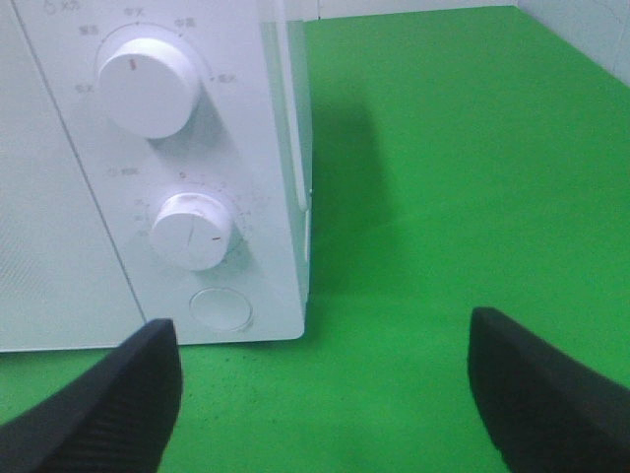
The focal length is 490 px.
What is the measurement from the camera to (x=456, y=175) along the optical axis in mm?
479

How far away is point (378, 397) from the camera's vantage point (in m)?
0.28

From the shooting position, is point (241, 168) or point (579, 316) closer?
point (241, 168)

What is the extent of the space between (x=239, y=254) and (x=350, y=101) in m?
0.40

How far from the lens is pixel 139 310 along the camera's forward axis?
0.928 ft

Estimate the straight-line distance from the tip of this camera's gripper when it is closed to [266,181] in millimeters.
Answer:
127

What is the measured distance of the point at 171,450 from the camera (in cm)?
25.0

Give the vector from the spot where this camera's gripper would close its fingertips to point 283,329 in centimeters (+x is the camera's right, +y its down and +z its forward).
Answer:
(-2.0, 3.4, 17.3)

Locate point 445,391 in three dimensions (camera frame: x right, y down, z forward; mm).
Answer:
(74, 98, 282)

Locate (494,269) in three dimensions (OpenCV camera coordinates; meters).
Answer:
(0.134, 0.038, 0.371)

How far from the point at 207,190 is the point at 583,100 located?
0.55 meters

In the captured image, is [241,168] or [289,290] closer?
[241,168]

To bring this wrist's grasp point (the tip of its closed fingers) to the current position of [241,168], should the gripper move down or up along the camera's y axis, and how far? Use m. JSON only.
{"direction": "up", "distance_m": 0.055}

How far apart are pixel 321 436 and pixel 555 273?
218 mm

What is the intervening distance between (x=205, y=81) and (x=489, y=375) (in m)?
0.16

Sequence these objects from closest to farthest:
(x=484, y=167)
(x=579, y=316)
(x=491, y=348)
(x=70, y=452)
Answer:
(x=70, y=452), (x=491, y=348), (x=579, y=316), (x=484, y=167)

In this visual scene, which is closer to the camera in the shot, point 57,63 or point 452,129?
point 57,63

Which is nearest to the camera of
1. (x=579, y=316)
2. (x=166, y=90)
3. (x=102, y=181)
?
(x=166, y=90)

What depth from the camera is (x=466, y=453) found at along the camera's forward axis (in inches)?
9.93

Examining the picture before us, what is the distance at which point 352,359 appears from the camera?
0.30 m

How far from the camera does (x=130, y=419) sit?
9.7 cm

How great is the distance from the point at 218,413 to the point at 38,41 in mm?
197

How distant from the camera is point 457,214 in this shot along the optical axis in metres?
0.43

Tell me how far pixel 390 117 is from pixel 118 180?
40.5 cm

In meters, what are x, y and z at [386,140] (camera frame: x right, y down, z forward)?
(0.077, -0.086, 0.536)

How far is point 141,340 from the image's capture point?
108 mm

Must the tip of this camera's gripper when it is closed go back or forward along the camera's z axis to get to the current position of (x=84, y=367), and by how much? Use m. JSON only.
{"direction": "back", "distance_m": 0.035}
